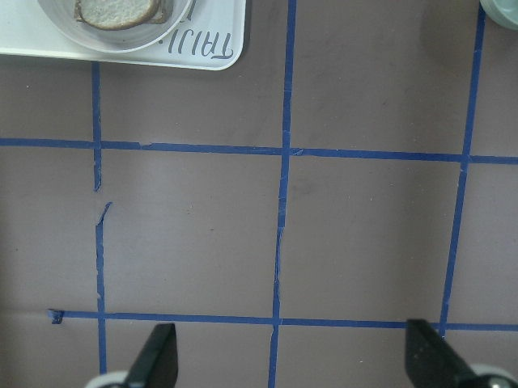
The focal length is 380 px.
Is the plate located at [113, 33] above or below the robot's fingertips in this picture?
above
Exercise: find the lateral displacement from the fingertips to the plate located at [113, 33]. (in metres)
left 0.193 m
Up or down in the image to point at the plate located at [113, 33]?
up
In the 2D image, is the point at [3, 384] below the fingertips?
yes
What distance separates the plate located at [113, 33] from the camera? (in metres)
approx. 0.460 m
